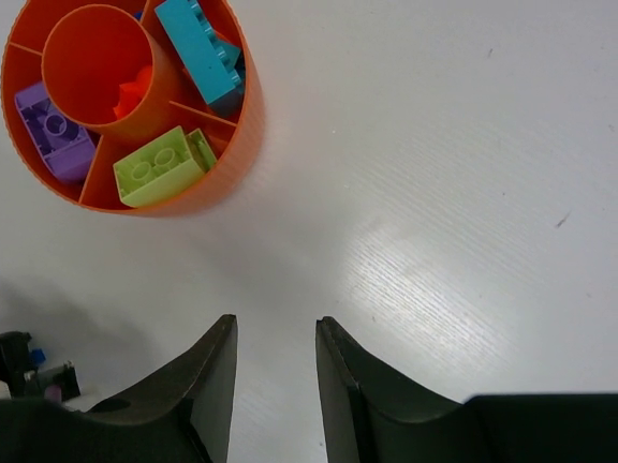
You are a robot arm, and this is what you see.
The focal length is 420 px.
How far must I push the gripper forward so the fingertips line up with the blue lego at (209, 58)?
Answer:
16.0 centimeters
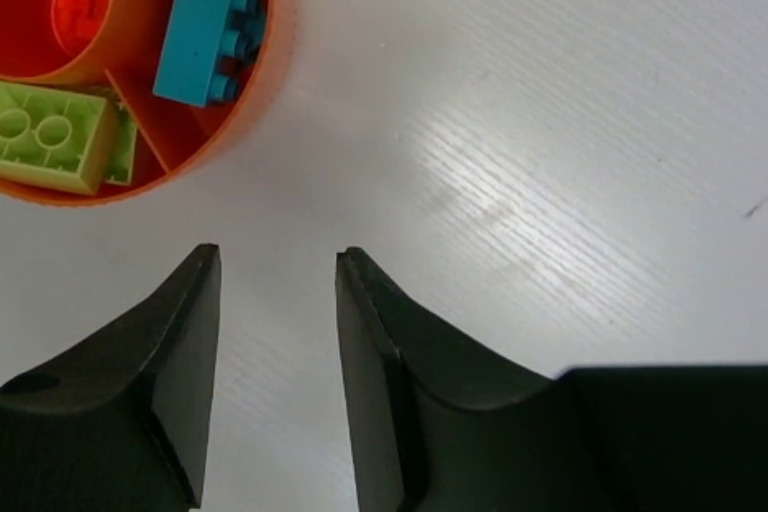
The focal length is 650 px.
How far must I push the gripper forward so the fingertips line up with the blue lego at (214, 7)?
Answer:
10.1 centimeters
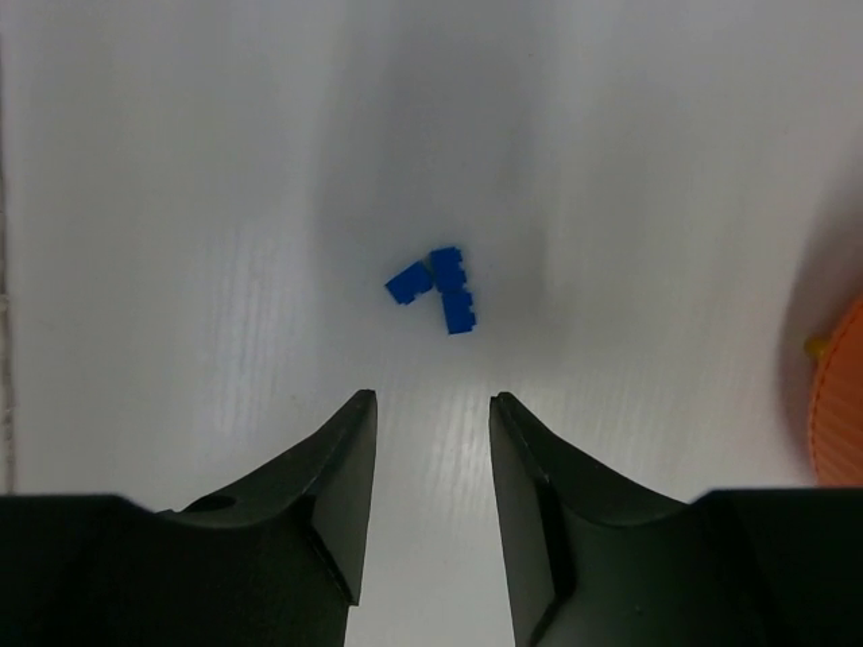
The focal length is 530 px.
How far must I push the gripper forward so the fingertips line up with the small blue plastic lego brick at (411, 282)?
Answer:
6.4 centimeters
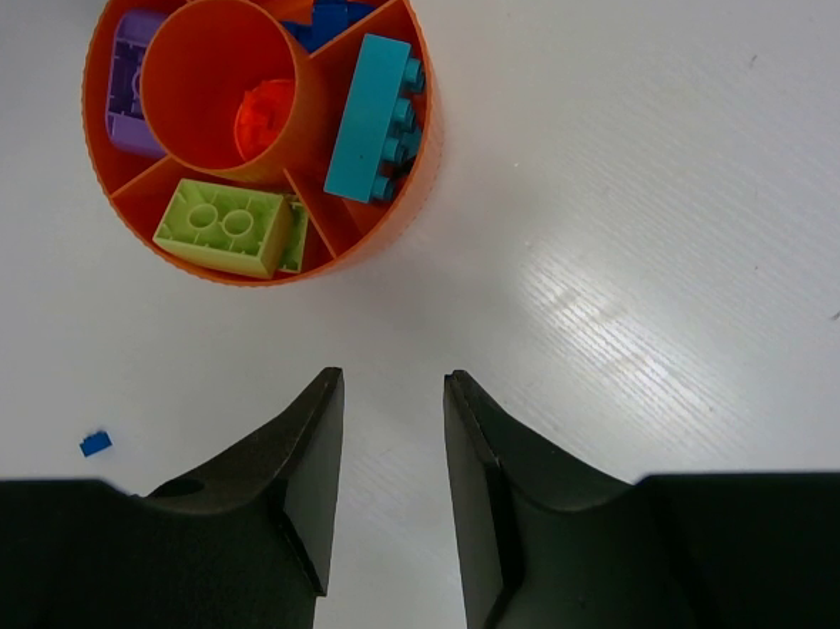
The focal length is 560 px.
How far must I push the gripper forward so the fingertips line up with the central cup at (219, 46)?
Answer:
14.5 centimeters
